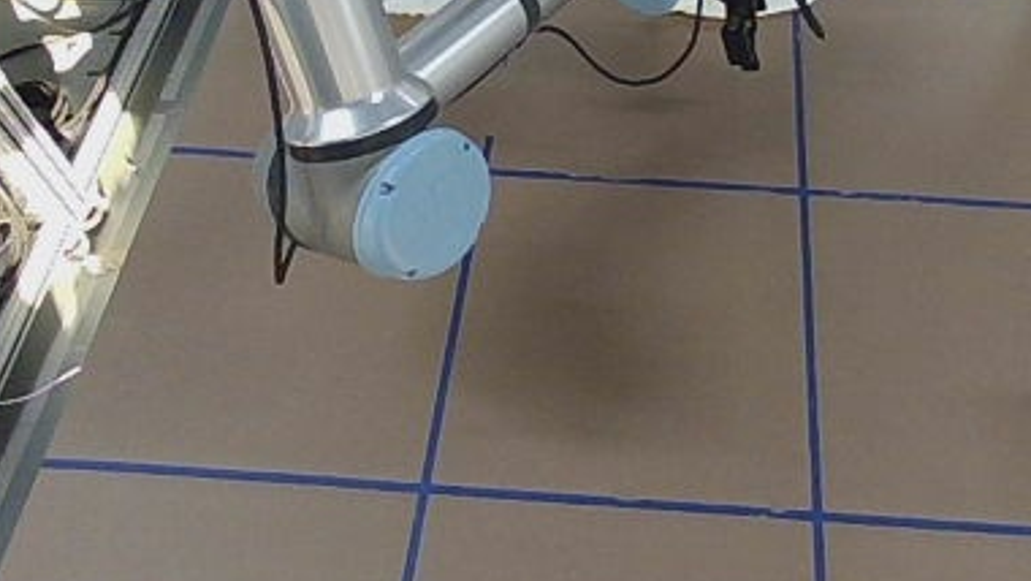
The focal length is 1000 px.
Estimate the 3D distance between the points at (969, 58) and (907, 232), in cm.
31.5
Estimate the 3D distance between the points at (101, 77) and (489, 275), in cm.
155.5
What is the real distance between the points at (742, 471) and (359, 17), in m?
0.61
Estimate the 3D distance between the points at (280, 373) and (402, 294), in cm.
15.7
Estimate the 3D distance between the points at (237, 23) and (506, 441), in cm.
73.6
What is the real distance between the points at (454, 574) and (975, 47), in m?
0.96
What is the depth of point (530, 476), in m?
1.03
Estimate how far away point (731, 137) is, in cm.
128.2
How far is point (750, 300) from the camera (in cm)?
114.7
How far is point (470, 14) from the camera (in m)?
0.95
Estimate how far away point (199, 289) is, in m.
1.15
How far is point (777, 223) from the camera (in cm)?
121.2
